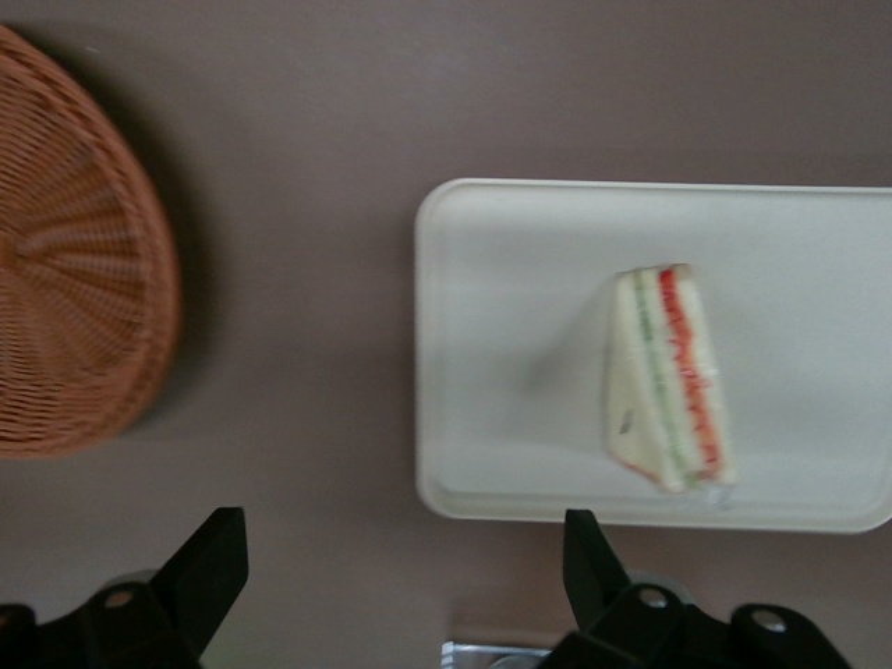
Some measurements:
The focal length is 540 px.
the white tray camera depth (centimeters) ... 37
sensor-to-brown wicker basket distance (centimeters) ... 38
